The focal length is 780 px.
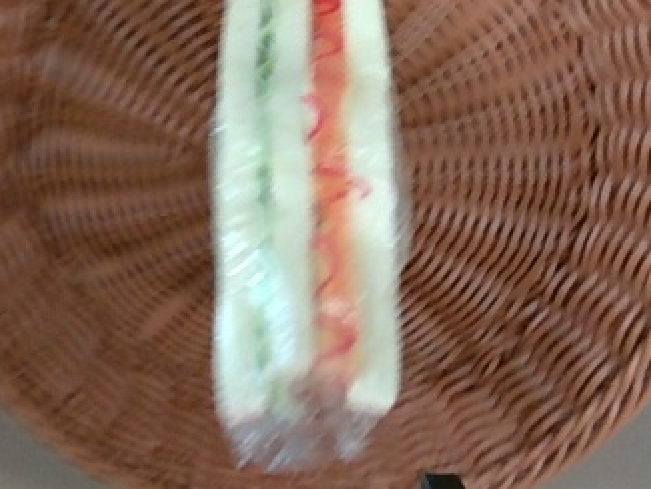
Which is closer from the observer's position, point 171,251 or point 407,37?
point 407,37

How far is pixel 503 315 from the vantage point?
325mm

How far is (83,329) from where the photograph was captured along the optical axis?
0.323 m

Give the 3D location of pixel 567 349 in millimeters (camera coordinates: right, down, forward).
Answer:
(91, 40, 306)

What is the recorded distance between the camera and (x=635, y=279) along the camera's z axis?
28.5cm

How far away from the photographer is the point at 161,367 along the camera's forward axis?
33.5 centimetres

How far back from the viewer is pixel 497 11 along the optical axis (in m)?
0.275

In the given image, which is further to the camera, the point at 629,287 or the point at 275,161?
the point at 629,287

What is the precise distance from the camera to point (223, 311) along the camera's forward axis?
0.211 m

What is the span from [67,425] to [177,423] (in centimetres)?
4.6

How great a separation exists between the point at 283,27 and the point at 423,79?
67 mm

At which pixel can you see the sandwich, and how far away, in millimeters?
[305,205], 216 millimeters

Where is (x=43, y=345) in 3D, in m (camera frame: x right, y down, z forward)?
(-0.116, 0.041, 0.308)

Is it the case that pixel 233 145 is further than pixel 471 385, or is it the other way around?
pixel 471 385

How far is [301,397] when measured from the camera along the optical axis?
0.675 feet

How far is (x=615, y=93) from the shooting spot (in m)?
0.280

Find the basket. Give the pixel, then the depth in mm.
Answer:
(51, 145), 300 mm

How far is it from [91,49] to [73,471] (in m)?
0.210

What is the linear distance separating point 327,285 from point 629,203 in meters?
0.134
